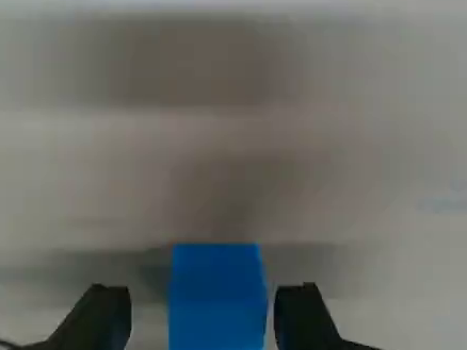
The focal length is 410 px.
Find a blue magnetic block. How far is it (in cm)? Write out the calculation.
Pixel: (218, 293)
Endpoints: (168, 308), (267, 308)
Span in the image = 267 - 168 = 99 px
Physical span: about 3.3 cm
Depth = focal length * physical span / span in the image = 410 * 3.3 / 99 = 13.7 cm
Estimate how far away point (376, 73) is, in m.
0.148
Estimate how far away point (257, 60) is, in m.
0.143
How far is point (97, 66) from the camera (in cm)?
14.1
